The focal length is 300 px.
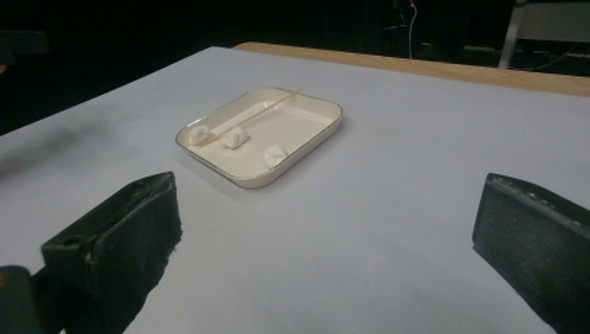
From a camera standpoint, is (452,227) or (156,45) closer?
(452,227)

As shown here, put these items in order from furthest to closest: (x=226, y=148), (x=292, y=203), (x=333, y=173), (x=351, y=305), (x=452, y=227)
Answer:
(x=226, y=148), (x=333, y=173), (x=292, y=203), (x=452, y=227), (x=351, y=305)

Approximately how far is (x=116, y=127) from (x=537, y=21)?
1665mm

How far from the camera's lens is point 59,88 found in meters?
0.861

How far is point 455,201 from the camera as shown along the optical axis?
23.1cm

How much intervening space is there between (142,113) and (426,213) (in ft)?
1.381

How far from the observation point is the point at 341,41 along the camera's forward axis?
5.098 feet

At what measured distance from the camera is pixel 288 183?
0.278 m

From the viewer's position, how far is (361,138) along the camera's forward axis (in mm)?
315

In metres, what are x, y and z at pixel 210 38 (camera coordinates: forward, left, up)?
(1.219, 0.338, 0.520)

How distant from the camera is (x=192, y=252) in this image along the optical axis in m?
0.233

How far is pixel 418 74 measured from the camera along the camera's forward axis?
17.44 inches

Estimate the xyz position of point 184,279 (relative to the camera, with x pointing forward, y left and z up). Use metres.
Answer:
(0.216, 0.079, -0.081)

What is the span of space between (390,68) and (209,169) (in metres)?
0.330

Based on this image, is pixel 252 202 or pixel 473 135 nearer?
pixel 252 202

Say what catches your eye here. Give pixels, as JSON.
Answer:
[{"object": "tray", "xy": [306, 131]}]

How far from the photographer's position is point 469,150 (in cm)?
27.2

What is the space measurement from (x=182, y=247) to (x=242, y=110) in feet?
0.701
